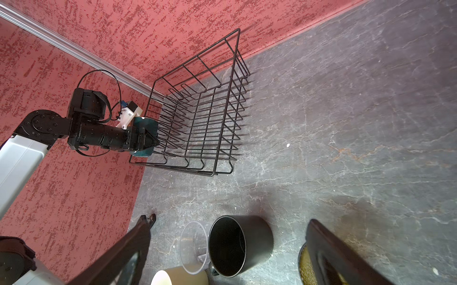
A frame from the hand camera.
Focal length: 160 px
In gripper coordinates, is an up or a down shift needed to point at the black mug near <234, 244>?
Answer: down
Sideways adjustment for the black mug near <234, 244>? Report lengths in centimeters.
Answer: right 1.5 centimeters
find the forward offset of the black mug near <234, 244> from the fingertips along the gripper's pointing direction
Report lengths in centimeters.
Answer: about 14.0 centimeters
